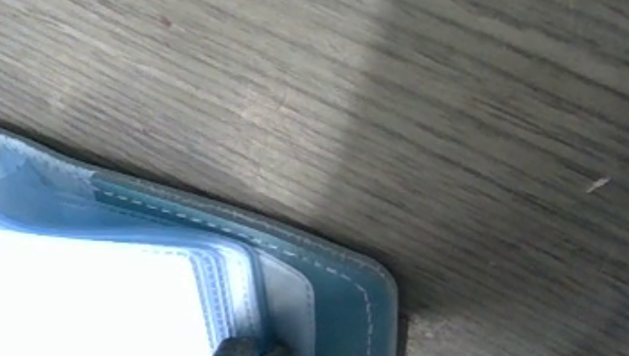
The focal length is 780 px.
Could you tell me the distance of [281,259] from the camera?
12.7 centimetres

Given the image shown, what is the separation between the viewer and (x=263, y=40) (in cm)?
10.4

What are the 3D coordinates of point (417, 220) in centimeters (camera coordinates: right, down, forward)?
(1.4, 0.6, 11.1)

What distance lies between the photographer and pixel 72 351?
0.556 ft

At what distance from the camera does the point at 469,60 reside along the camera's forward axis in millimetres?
91

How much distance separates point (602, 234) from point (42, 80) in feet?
0.305

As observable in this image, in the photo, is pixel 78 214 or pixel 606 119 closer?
pixel 606 119

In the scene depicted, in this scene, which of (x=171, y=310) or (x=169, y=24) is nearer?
(x=169, y=24)

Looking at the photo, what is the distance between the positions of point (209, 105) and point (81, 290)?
0.182ft

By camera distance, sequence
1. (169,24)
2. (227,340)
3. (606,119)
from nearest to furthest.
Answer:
(606,119) → (169,24) → (227,340)

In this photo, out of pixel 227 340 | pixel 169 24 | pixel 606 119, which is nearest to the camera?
pixel 606 119

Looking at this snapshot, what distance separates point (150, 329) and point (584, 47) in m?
0.100

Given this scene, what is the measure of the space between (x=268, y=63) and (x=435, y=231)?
3.3 centimetres

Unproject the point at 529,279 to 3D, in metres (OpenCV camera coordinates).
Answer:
(0.029, 0.014, 0.107)

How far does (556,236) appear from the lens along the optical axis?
0.329ft

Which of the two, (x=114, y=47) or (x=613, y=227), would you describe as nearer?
(x=613, y=227)

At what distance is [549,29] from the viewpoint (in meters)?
0.084

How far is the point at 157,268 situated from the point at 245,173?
0.026 meters

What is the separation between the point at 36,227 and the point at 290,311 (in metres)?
0.050

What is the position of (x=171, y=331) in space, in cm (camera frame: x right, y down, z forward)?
(-2.8, 3.0, 14.7)

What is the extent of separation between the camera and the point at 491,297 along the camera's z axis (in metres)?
0.113

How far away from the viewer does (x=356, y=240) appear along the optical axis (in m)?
0.119

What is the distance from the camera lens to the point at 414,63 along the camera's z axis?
9.5 cm
